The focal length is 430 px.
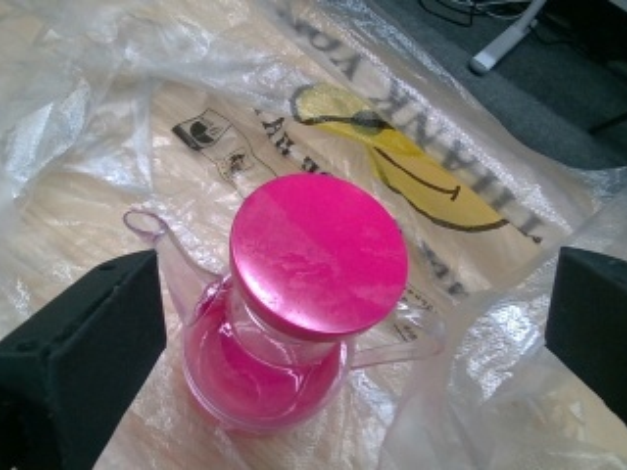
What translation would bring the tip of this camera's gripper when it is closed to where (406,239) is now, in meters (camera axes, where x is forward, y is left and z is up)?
(0.133, -0.044, 0.004)

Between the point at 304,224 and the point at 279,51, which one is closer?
the point at 304,224

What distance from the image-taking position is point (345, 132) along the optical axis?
0.221 meters

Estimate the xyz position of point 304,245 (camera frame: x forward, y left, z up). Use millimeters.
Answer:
(98, 2, -2)

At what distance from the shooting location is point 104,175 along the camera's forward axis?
22.0 cm

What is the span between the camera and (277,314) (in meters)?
0.089

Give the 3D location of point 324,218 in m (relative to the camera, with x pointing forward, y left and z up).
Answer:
(0.103, -0.003, 0.004)

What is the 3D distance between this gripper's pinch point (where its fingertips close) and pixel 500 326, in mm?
53

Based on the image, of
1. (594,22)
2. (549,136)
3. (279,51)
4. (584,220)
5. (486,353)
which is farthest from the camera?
(594,22)

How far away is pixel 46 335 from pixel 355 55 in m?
0.183

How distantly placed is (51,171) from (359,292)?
188mm

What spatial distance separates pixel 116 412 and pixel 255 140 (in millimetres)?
206

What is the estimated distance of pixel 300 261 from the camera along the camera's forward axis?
9.6 cm

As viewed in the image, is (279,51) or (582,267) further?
(279,51)

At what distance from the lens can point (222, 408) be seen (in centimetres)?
14.1

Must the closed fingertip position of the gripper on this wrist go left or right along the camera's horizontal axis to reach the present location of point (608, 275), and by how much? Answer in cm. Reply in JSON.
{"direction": "right", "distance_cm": 4.4}

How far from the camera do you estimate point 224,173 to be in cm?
24.2

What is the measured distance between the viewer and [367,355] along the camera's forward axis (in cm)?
21.0

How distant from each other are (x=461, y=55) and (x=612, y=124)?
0.536 meters

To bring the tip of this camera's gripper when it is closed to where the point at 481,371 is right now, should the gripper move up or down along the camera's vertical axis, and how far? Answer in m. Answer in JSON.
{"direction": "down", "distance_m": 0.032}

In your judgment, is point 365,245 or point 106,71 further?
point 106,71

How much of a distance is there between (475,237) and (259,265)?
0.596 ft

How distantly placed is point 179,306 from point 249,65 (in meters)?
0.134

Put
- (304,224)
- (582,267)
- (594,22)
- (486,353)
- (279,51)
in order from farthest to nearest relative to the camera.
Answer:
1. (594,22)
2. (279,51)
3. (486,353)
4. (304,224)
5. (582,267)

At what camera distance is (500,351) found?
0.401ft

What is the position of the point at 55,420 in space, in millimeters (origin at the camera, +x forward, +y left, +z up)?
(56, 34, -25)

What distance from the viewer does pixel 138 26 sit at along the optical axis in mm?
235
